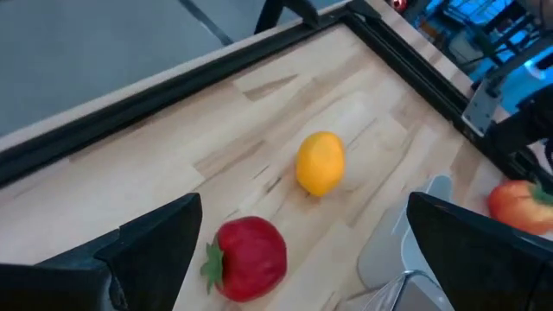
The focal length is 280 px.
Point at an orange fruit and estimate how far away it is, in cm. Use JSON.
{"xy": [320, 161], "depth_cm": 29.9}
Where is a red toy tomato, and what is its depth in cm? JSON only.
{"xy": [244, 267], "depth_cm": 21.2}
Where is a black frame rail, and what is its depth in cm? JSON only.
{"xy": [56, 143], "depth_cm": 24.7}
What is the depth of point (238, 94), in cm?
36.4
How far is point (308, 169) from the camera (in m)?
0.301
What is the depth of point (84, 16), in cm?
137.3
